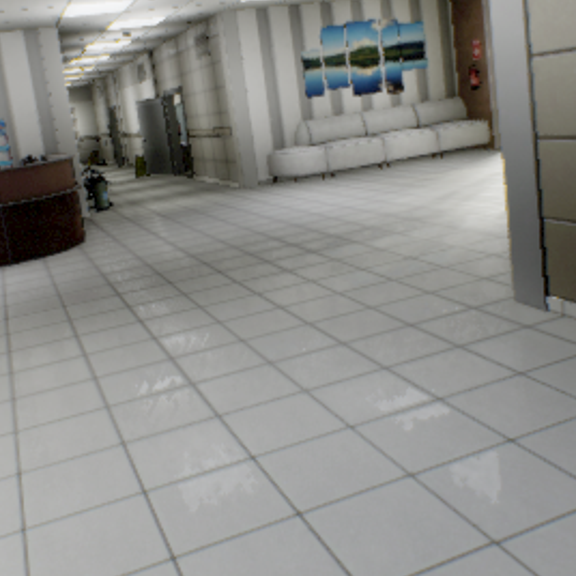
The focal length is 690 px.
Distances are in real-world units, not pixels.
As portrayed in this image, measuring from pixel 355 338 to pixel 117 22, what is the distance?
30.1 feet

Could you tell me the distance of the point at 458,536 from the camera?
2544 mm

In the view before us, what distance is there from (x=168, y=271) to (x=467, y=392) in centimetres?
405

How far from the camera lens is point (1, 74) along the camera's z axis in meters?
10.8

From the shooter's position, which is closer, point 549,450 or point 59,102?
point 549,450

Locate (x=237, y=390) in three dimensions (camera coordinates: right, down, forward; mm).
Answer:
(-301, 554, 3943)

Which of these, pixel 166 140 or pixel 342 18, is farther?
pixel 166 140

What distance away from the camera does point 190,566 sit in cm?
253

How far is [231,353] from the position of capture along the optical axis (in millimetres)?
4510

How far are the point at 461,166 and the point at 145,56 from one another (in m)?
10.1

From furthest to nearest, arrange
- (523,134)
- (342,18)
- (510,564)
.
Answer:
(342,18), (523,134), (510,564)

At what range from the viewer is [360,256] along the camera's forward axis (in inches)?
260

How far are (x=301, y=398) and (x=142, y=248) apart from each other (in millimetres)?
5136

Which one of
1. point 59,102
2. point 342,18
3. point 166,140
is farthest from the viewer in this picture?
point 166,140

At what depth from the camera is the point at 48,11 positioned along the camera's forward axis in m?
9.41

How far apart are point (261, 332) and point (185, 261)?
2.75 meters

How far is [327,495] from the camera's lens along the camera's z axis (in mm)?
2862

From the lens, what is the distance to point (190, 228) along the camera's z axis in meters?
9.33

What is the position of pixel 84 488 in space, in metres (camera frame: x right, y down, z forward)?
(-0.91, 0.87, 3.10)

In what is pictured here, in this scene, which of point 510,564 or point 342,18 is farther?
point 342,18

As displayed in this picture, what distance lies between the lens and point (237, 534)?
2679mm

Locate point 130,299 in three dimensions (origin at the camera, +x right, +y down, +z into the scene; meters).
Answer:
(-1.43, 0.08, 6.11)

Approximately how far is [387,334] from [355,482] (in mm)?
1710
